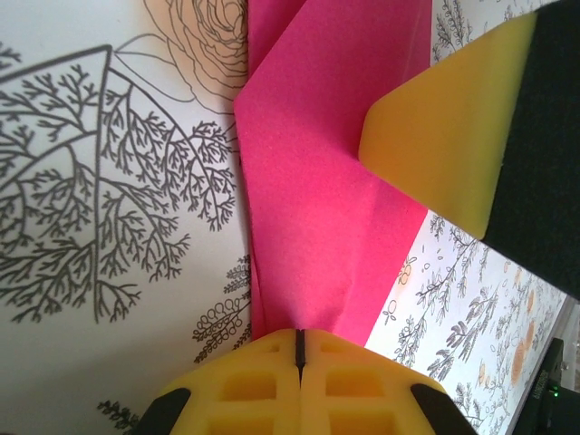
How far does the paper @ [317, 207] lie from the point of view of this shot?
Maybe 9.4 centimetres.

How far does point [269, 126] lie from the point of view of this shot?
Maybe 8.3 centimetres.

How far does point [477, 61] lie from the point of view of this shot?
Maybe 5.8 centimetres.

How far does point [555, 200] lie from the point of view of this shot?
Maybe 5.2 centimetres.

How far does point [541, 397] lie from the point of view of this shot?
Maybe 36.3 centimetres.

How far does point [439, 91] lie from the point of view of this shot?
Maybe 6.6 centimetres.

